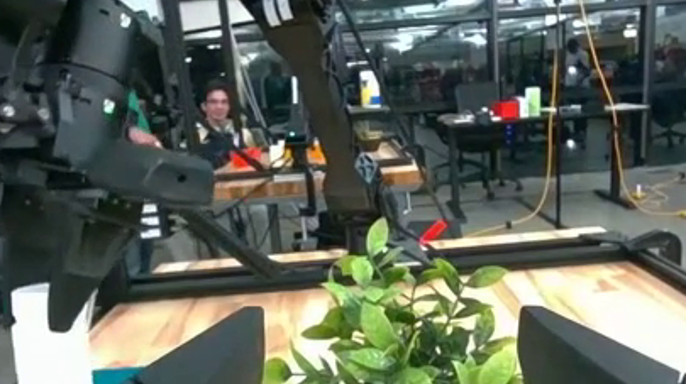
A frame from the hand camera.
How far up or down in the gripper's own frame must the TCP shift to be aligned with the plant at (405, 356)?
Down 10.9 cm

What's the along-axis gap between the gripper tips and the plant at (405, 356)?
Roughly 16.8 cm

